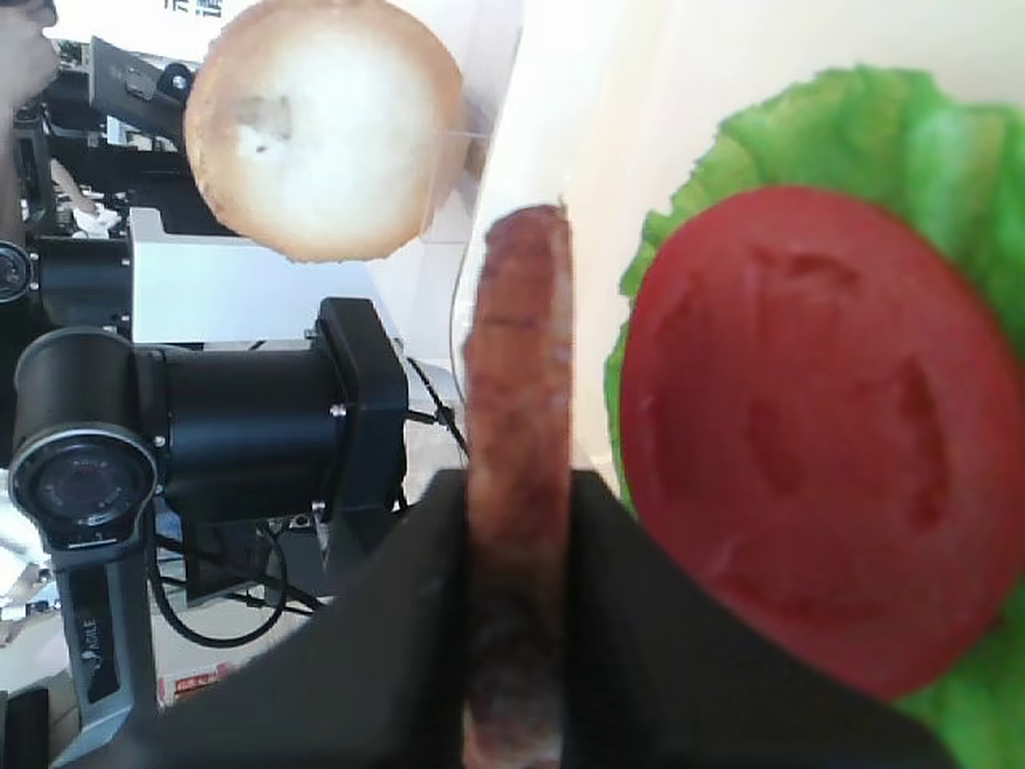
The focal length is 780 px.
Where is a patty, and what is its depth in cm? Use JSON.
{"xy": [516, 369], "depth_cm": 9.2}
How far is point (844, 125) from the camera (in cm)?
12.5
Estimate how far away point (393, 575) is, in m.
0.09
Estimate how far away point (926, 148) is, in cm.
10.9
